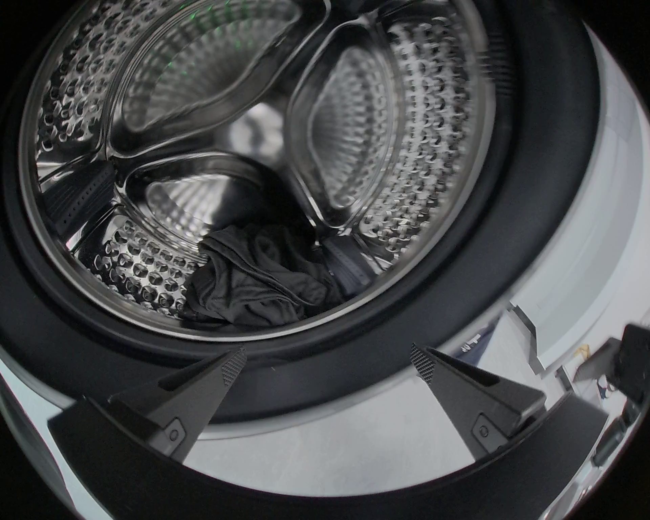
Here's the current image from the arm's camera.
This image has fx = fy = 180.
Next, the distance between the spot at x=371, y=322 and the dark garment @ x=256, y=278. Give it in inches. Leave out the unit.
4.8
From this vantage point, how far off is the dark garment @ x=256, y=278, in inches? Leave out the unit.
6.8
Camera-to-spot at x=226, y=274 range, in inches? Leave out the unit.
6.5
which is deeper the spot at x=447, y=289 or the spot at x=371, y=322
spot at x=371, y=322
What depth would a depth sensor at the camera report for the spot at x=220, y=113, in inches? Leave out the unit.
6.6
